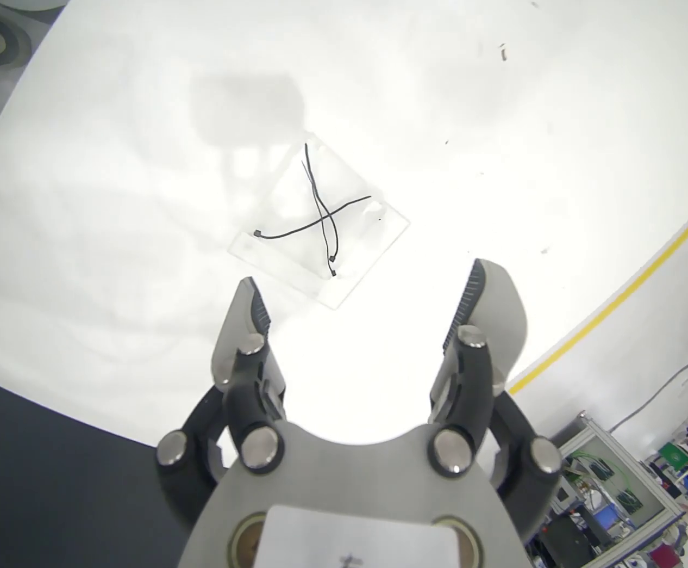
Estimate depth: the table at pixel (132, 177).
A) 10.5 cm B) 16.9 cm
B)
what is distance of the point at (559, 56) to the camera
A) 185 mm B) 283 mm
A)
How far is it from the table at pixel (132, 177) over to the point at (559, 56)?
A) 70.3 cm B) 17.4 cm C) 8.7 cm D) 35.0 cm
D)
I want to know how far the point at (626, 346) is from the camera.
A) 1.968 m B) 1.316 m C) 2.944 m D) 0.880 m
A)
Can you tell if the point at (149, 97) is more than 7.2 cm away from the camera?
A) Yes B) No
A)
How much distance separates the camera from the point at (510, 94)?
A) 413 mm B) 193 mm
B)
